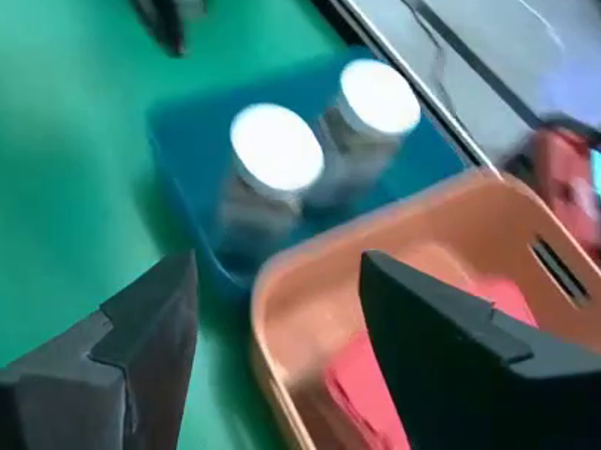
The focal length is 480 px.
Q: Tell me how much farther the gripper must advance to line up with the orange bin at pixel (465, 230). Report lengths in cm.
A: 20.6 centimetres forward.
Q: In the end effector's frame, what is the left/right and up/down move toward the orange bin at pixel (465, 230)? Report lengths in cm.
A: It's 14.7 centimetres to the right and 9.1 centimetres down in the gripper's frame.
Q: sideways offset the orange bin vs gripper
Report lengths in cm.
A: From here, 14.7 centimetres to the right.
